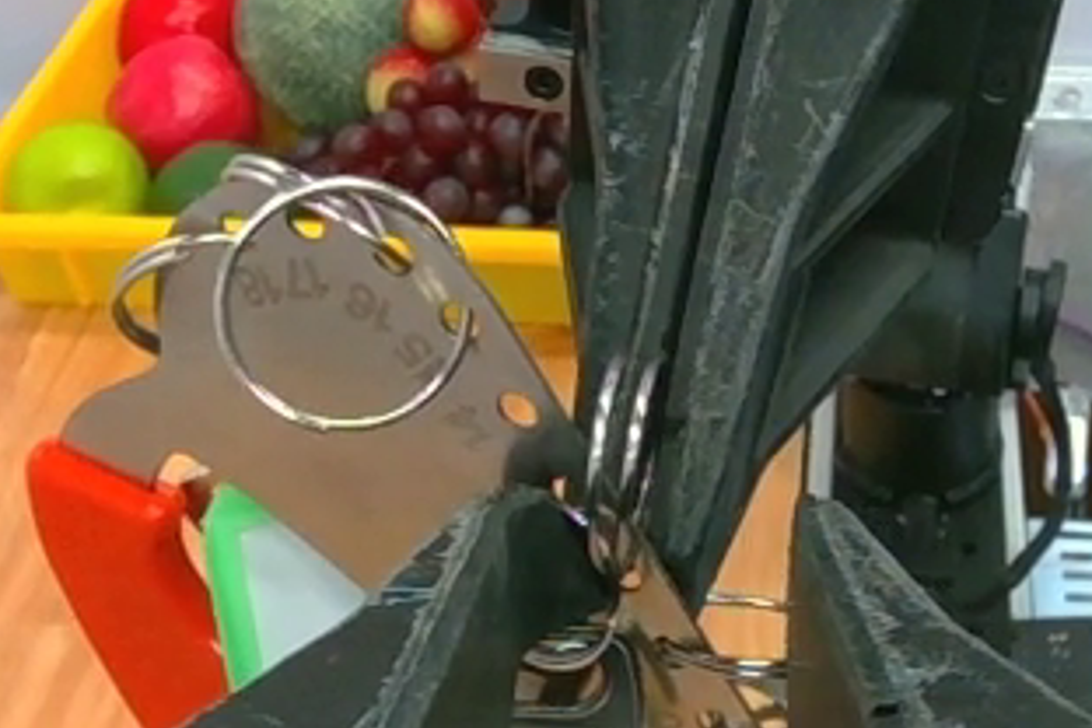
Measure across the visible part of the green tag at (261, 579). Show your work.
Physical size: about 1.3 cm
Opposite edges: (217, 633), (297, 537)
Apparent size = sqrt((297 - 217)^2 + (633 - 537)^2) = 125 px
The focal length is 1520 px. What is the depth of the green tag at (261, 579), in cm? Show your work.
Depth = focal length * physical size / apparent size = 1520 * 1.3 / 125 = 15.8 cm
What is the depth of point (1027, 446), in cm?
64.5
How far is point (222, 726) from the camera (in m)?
0.09
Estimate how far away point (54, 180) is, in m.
0.72
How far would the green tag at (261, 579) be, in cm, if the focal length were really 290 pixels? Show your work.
Depth = focal length * physical size / apparent size = 290 * 1.3 / 125 = 3.0 cm
